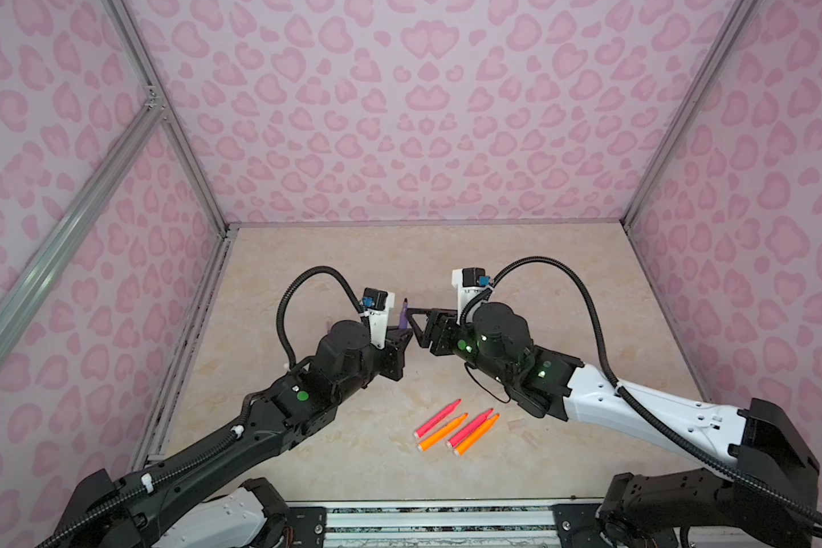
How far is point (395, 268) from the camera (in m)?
1.138
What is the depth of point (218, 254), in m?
1.221
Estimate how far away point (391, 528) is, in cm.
76.4
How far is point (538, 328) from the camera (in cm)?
101.7
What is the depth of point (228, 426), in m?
0.511
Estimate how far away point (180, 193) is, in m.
1.074
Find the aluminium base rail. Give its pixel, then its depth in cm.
(383, 542), 73.9 cm
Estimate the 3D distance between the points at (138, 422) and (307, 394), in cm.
56.4
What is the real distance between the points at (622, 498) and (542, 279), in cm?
55.4
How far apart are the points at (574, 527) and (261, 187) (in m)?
1.049
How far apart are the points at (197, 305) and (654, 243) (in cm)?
123.5
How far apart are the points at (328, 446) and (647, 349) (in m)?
0.742
